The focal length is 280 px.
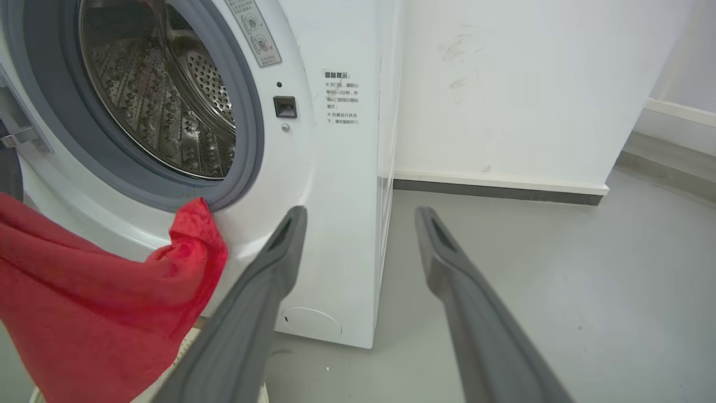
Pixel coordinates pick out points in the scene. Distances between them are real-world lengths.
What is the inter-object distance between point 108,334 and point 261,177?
8.86 inches

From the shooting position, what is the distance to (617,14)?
23.36 inches

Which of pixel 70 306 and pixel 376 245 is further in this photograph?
pixel 376 245

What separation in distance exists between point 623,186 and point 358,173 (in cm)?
119.2

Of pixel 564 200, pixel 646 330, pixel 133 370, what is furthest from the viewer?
pixel 564 200

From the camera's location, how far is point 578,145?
2.555ft

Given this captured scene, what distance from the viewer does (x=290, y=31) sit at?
0.23 metres

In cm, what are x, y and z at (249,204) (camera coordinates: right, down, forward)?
(-14.8, 0.8, 38.0)

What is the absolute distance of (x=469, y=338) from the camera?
64 millimetres

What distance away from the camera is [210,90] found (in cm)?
70.2

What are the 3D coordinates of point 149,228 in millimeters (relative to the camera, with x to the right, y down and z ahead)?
(-349, 50, 455)

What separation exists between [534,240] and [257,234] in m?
0.76

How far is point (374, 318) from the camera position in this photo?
1.579 ft

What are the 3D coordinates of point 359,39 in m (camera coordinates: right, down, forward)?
(0.003, -0.128, 0.219)

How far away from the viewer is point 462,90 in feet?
2.54

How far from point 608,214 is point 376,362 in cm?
87.5

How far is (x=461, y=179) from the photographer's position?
3.019ft

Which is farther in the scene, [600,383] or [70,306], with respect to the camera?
[600,383]

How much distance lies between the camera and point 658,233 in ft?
2.53

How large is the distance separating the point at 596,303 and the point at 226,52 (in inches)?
33.58

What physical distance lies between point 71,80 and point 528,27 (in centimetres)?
91.5

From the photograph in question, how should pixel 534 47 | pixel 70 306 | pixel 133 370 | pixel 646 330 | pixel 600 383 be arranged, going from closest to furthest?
pixel 70 306 < pixel 133 370 < pixel 600 383 < pixel 646 330 < pixel 534 47

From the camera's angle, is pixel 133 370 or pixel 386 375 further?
pixel 386 375
